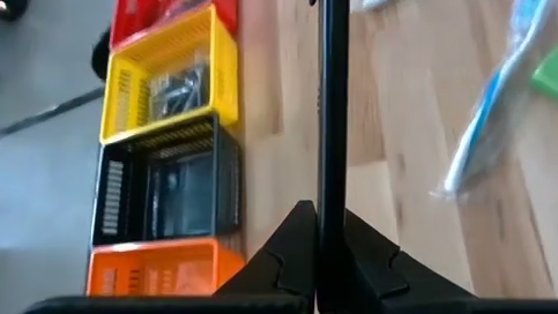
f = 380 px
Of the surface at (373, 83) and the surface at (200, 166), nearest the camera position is the surface at (373, 83).
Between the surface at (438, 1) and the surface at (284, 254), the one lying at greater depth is the surface at (438, 1).
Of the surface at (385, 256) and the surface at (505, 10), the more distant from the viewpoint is the surface at (505, 10).
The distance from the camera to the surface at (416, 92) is 295 mm.
